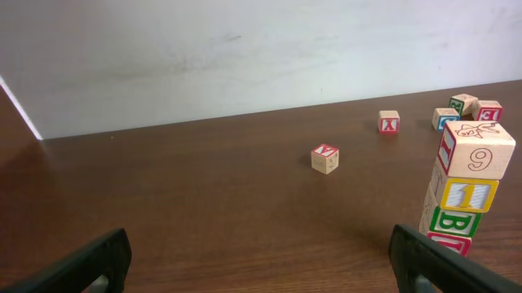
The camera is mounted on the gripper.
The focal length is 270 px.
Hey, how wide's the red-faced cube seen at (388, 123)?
0.035 metres
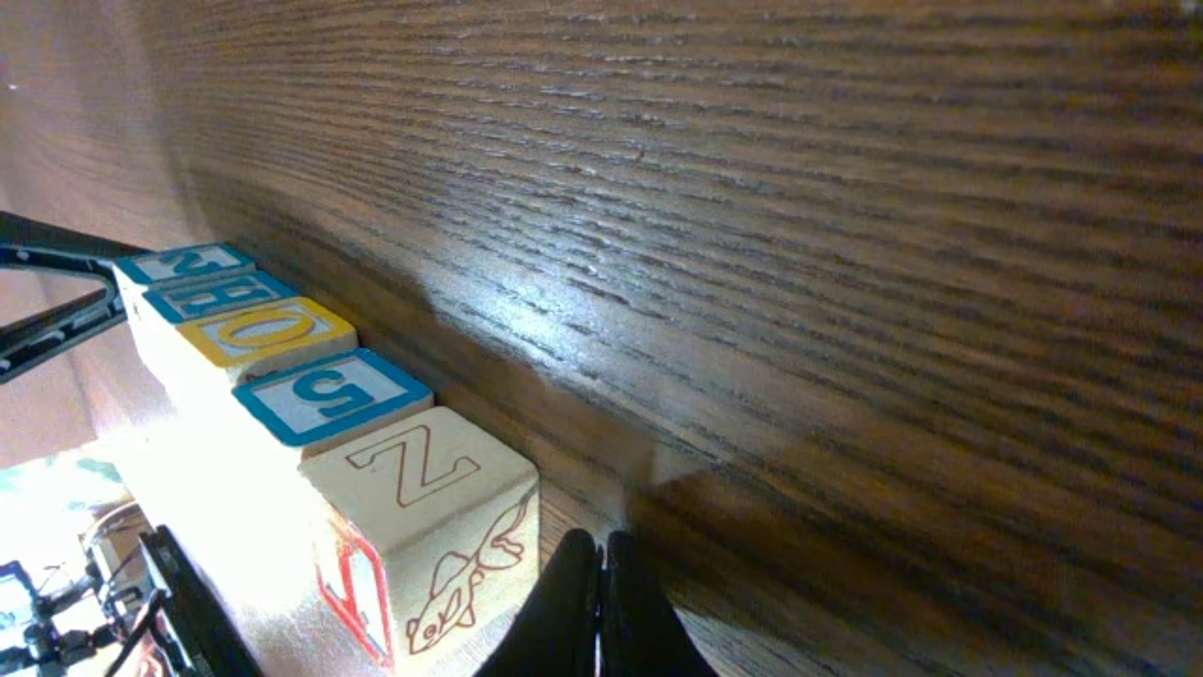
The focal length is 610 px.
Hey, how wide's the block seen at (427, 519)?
0.044 metres
